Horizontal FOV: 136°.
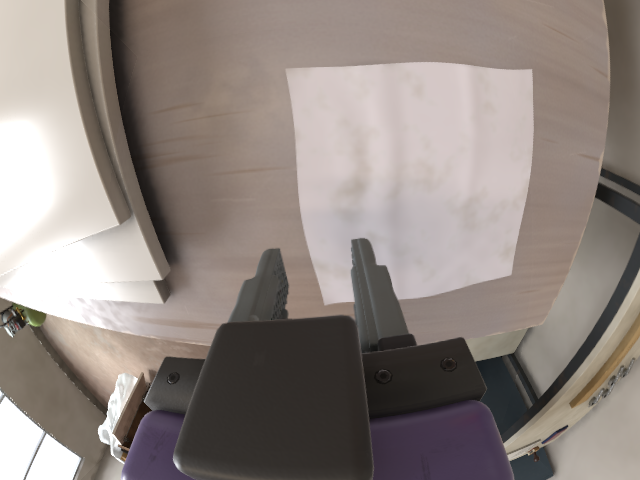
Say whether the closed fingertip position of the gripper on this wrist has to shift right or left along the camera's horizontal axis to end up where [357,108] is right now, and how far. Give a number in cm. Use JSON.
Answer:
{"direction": "right", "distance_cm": 2.9}

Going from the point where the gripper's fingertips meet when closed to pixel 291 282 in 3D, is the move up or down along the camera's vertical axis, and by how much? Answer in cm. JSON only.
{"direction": "down", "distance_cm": 2.8}

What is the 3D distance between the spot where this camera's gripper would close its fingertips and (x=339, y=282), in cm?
10.6

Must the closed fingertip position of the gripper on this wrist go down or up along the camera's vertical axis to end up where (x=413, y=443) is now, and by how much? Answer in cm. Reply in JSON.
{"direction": "down", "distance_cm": 2.9}

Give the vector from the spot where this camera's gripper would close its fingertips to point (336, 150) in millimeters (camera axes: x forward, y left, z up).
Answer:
(43, -14, 83)

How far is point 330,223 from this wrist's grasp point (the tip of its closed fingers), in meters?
0.08

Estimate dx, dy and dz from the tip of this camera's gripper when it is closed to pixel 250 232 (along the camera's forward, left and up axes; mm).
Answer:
(78, 61, 21)

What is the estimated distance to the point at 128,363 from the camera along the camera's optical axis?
5.382ft

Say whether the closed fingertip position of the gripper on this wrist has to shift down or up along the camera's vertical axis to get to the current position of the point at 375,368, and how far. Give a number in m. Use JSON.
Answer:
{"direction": "down", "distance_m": 0.020}

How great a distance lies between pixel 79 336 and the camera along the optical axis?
155.9 cm

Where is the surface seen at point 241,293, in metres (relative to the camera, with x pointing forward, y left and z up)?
(0.117, 0.036, -0.024)

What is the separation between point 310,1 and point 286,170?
0.14 meters

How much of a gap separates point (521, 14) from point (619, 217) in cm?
101.3

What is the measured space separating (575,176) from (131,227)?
0.45 m

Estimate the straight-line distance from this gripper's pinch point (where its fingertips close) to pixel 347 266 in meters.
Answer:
0.10

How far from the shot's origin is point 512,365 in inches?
46.54

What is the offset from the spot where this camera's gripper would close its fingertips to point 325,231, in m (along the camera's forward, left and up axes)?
(0.076, -0.006, 0.021)

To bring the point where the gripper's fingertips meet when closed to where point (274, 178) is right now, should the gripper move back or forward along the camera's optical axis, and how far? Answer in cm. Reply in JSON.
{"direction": "forward", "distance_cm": 5.5}

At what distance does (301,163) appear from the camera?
0.677 ft

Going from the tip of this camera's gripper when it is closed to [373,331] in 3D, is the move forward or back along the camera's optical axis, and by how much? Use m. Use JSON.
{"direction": "back", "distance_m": 0.069}
